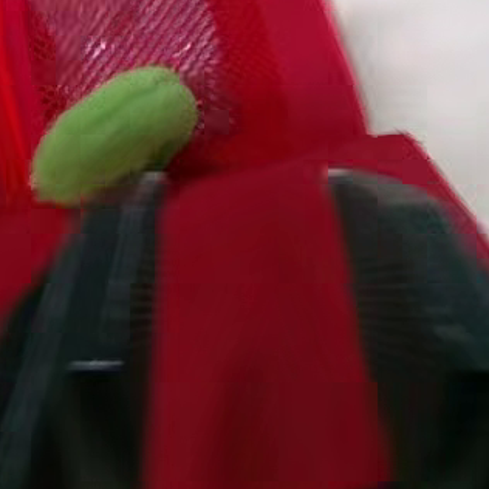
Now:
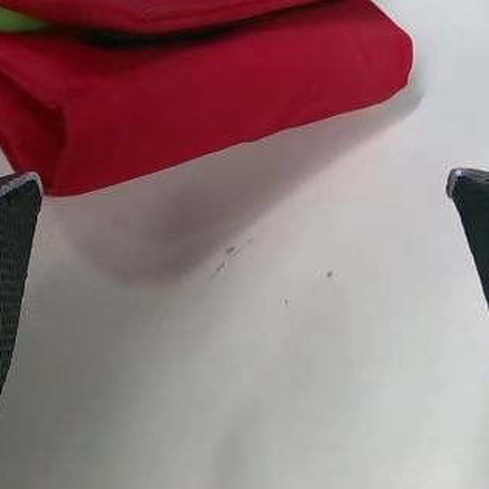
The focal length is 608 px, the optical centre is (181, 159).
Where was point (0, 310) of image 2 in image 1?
on the gripper
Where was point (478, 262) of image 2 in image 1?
on the gripper
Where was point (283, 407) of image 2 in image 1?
out of view
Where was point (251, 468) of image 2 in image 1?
out of view
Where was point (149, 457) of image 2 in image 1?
out of view
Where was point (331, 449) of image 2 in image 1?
out of view
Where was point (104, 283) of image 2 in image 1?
out of view
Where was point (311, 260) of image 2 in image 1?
out of view
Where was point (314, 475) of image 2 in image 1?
out of view
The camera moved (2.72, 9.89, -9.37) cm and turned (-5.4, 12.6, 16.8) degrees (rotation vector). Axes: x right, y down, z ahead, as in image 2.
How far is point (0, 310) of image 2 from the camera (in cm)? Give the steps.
Match in image 1: it moves with the camera, so can't triangulate
Depth by eye ≈ 8.1 cm
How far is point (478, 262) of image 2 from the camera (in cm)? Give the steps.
Match in image 1: it moves with the camera, so can't triangulate
Depth by eye ≈ 9.5 cm
